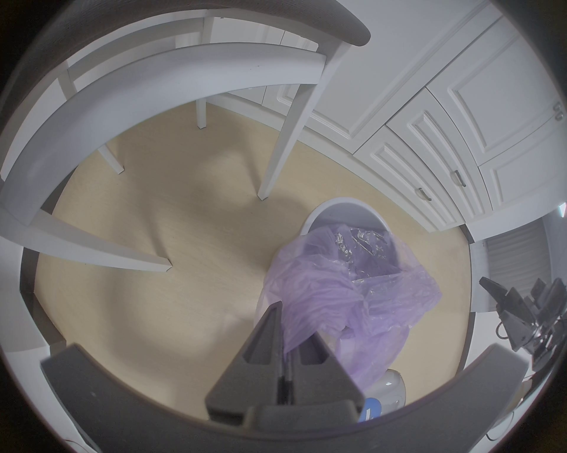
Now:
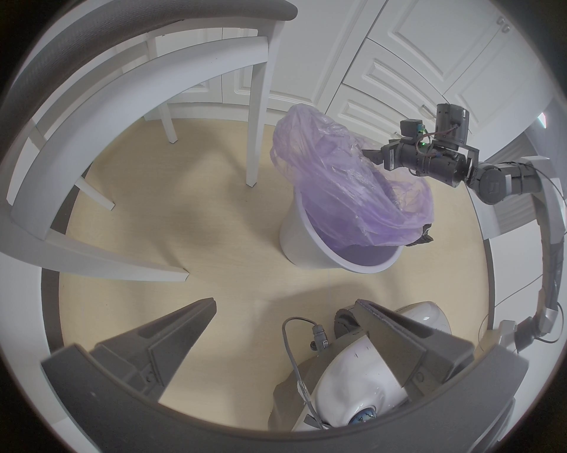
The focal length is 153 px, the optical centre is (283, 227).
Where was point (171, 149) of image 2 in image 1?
[196, 134]
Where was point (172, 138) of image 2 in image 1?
[201, 123]
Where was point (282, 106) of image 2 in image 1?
[318, 128]
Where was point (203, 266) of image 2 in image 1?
[188, 264]
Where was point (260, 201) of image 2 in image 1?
[265, 218]
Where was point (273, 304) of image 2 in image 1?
[242, 323]
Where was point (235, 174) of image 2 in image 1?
[249, 182]
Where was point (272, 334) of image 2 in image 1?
[232, 350]
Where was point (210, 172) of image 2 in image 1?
[225, 171]
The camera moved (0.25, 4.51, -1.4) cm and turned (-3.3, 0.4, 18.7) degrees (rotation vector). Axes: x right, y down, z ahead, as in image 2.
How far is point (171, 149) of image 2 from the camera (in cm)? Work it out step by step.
Same point in image 1: (196, 134)
Lens distortion: too large to triangulate
Depth ≈ 44.7 cm
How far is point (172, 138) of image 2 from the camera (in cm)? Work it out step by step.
Same point in image 1: (201, 123)
Lens distortion: too large to triangulate
Depth ≈ 43.6 cm
